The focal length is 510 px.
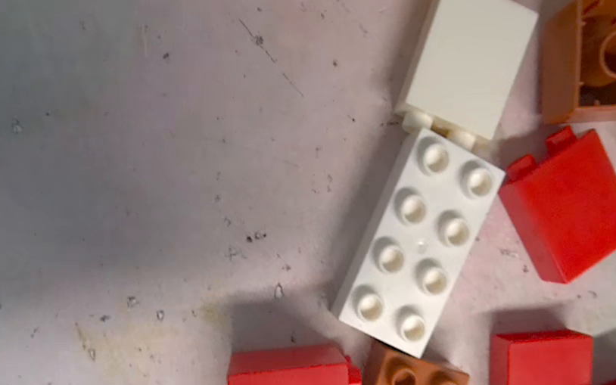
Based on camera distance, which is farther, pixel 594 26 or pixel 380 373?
pixel 594 26

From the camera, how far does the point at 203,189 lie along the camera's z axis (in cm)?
18.1

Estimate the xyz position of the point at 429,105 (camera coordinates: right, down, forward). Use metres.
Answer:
(0.039, -0.024, 0.176)

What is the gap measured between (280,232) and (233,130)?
0.04 meters

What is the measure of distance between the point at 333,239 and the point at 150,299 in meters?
0.07

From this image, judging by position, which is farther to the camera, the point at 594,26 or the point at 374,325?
the point at 594,26

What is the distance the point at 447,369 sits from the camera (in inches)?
6.62

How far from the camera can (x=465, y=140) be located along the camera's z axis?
0.18 metres

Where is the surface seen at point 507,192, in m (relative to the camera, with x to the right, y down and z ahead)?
(0.070, 0.002, 0.185)

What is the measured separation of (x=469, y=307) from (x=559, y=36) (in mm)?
88

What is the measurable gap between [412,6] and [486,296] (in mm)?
98

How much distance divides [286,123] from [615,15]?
0.374ft

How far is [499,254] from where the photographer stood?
190 millimetres

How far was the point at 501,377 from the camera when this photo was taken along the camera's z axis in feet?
0.58

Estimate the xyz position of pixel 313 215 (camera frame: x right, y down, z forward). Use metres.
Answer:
(0.002, 0.009, 0.184)

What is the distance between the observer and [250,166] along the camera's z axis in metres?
0.18

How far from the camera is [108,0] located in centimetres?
18.2

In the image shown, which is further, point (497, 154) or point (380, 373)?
point (497, 154)

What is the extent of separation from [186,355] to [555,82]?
0.15m

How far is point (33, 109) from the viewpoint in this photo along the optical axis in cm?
17.8

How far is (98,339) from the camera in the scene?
17.5 cm
